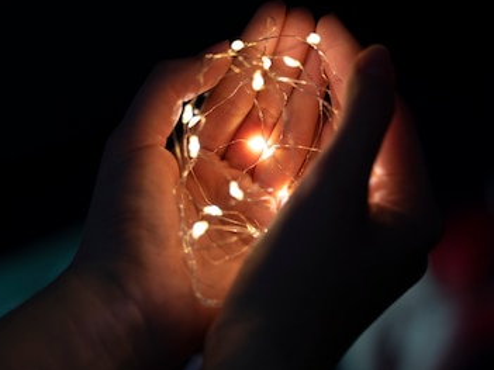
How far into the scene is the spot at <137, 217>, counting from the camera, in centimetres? Approximately 63.7 cm
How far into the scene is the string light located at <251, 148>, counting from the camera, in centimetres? Approximately 69.1 cm
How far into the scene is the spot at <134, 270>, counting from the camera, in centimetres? Approximately 62.8 cm
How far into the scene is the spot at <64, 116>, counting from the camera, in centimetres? Approximately 75.6 cm
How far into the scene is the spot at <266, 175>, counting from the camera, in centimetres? Approximately 68.2 cm
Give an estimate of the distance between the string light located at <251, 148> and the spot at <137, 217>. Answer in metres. Approximately 0.084 m
